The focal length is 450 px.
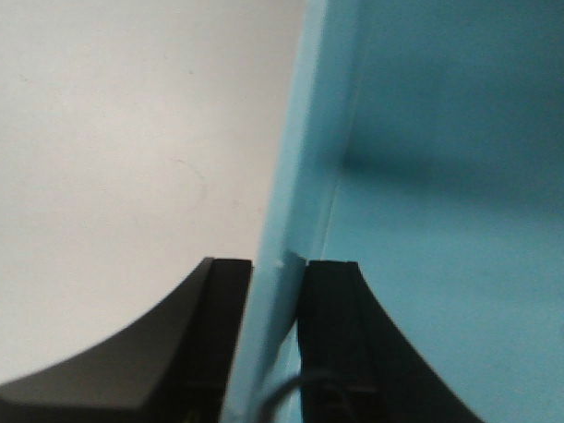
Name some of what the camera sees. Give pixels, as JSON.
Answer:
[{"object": "thin dark wire", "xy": [282, 388]}]

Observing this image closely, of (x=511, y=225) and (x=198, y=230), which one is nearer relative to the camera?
(x=511, y=225)

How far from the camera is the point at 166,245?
0.240 m

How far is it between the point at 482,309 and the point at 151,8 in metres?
0.212

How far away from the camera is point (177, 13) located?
0.740ft

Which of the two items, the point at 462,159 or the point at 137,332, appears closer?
the point at 137,332

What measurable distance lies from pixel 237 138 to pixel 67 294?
125 millimetres

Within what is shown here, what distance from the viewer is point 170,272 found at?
0.243 metres

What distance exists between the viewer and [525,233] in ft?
0.632

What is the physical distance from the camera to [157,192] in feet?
0.780

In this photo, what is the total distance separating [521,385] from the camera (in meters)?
0.203

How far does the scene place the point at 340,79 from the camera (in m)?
0.175

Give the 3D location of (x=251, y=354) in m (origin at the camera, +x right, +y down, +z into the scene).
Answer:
(-0.005, 0.025, 0.082)

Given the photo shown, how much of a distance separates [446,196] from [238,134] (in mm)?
103

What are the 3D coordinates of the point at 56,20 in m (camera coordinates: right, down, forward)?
(-0.116, -0.099, 0.231)

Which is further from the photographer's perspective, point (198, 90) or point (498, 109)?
point (198, 90)

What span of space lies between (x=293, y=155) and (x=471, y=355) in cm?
11.7

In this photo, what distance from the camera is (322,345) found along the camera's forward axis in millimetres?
82
